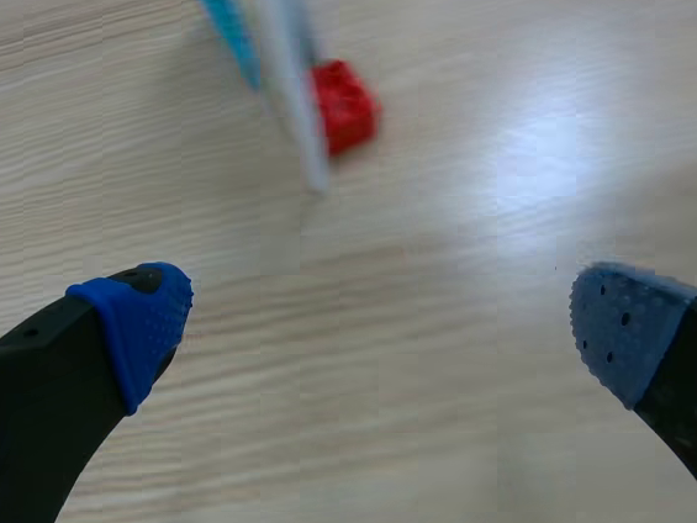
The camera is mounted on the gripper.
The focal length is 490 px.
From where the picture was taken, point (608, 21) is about 22.9 cm away.
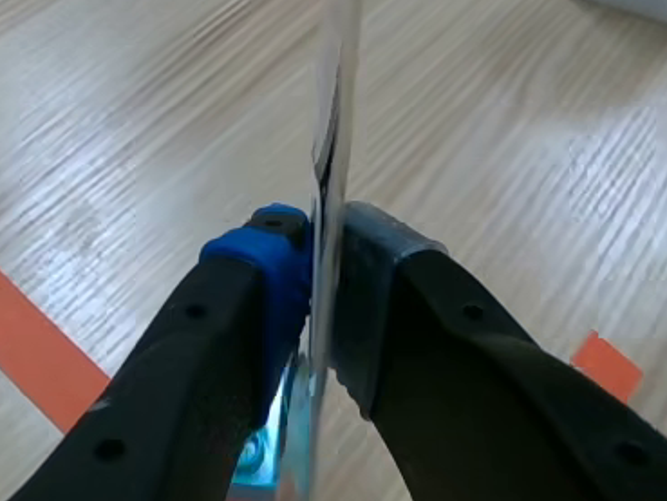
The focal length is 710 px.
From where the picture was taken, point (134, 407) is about 7.6 cm away.
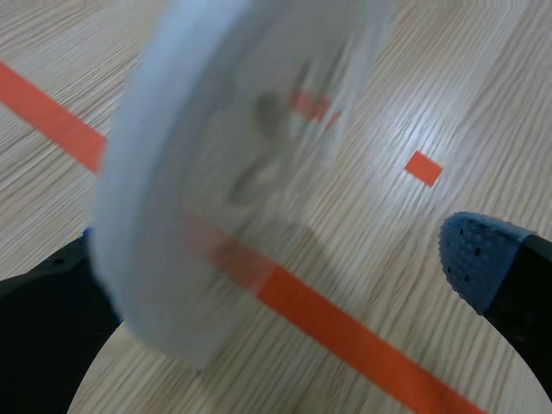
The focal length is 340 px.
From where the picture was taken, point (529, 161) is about 22.4 cm away.
